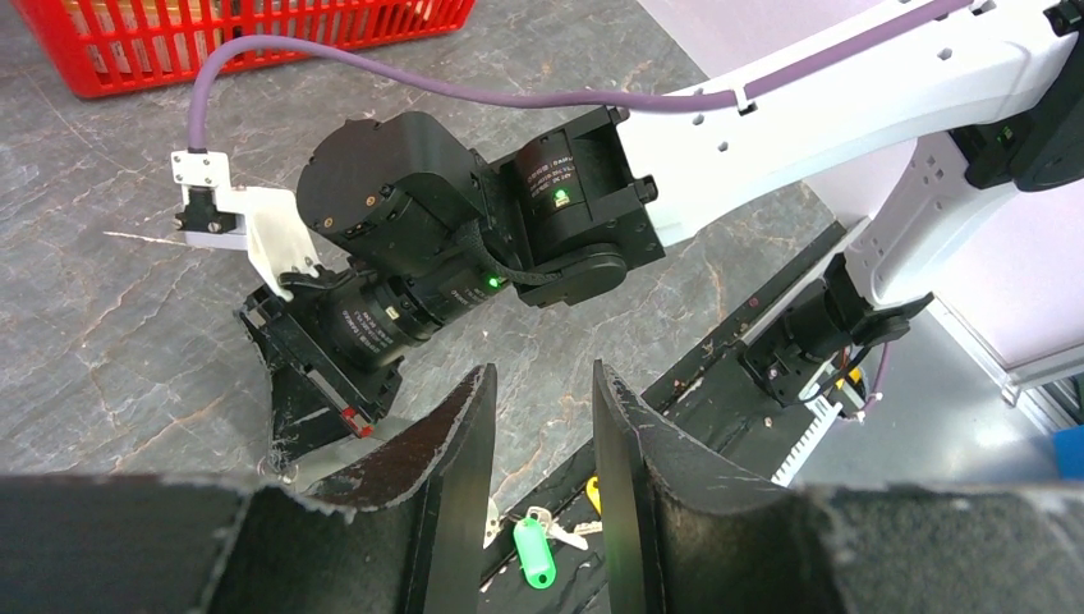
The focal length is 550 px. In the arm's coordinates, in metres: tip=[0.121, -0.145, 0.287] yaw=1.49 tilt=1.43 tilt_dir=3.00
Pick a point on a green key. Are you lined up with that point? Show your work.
Green key: at (528, 534)
Spot straight below the gripper: (393, 532)
Offset right in the image ~ 0.096 m
Offset up in the image ~ 0.004 m
Image right, in the arm's axes = (cos(yaw), sin(yaw)) = (cos(1.49), sin(1.49)) = (0.081, 0.997)
Image up, in the arm's axes = (-sin(yaw), cos(yaw)) = (-0.997, 0.081)
Move = offset right * image right + offset up * image up = 0.096 * (0.081, 0.997) + 0.004 * (-0.997, 0.081) = (0.004, 0.096) m
New position = tip + move = (0.121, -0.145) + (0.004, 0.096) = (0.125, -0.049) m
Distance to move = sqrt(0.004**2 + 0.096**2) = 0.096 m
Lined up (within 0.02 m)? 0.096 >= 0.02, so no
